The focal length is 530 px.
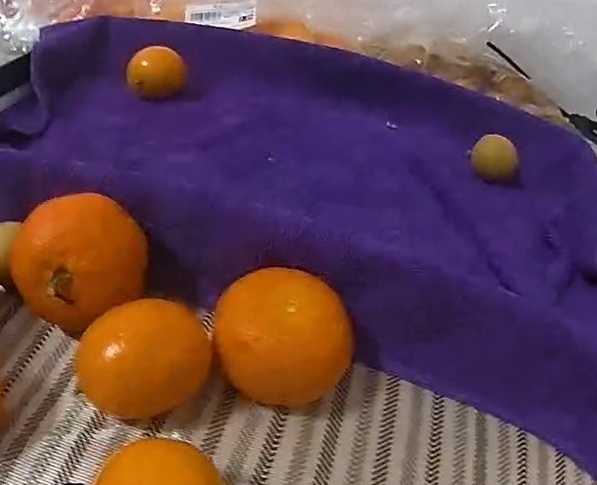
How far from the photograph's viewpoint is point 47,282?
0.133 m

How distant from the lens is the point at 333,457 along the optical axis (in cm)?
13.5

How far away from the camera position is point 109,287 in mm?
140

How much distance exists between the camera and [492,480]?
13.8cm

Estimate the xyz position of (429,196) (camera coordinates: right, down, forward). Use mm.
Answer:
(63, -23, 249)

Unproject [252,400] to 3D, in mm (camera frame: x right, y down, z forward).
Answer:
(-12, 44, 145)

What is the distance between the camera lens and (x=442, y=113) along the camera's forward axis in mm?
307

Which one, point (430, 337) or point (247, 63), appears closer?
point (430, 337)

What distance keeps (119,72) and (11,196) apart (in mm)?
174

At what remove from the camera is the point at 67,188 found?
0.161 meters

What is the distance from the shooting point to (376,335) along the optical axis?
158 mm

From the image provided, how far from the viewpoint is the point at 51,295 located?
5.25 inches

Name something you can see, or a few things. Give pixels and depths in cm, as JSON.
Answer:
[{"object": "purple towel", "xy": [324, 183], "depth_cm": 23.9}]

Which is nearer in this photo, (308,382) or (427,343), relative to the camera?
(308,382)

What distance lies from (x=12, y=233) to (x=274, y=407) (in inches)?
4.00

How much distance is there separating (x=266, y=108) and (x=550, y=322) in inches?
8.07

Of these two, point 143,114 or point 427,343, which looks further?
point 143,114

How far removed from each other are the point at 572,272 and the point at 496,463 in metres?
0.108
